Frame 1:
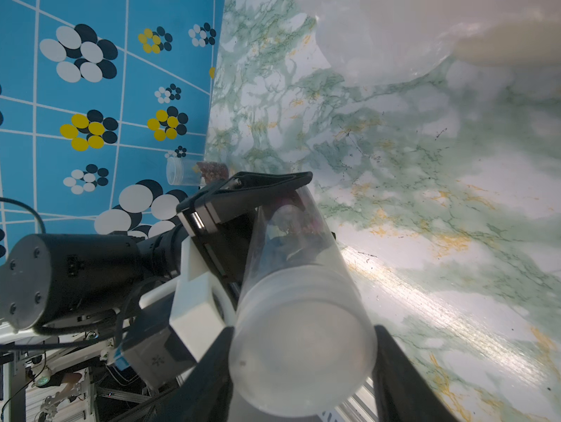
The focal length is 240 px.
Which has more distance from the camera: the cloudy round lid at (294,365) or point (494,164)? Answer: point (494,164)
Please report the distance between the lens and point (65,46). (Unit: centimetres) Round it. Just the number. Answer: 48
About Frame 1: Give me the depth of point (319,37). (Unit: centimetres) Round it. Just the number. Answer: 35
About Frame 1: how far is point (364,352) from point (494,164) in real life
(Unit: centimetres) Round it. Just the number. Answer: 24
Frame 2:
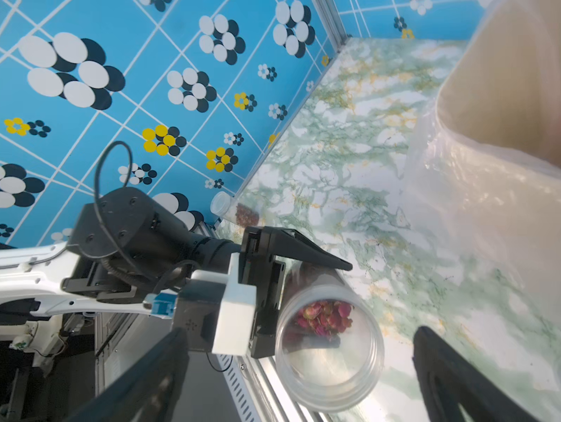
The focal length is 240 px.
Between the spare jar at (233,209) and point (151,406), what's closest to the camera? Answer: point (151,406)
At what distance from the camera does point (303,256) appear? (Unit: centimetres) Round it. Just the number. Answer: 21
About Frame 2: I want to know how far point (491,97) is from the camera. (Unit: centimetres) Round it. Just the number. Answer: 21
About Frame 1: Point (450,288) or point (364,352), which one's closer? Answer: point (364,352)
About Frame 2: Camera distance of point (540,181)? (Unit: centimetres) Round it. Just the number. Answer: 12
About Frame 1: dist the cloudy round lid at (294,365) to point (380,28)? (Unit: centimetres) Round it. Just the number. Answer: 36
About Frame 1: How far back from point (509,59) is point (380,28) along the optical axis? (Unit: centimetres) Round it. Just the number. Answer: 8
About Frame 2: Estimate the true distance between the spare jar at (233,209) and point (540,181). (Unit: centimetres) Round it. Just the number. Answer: 57
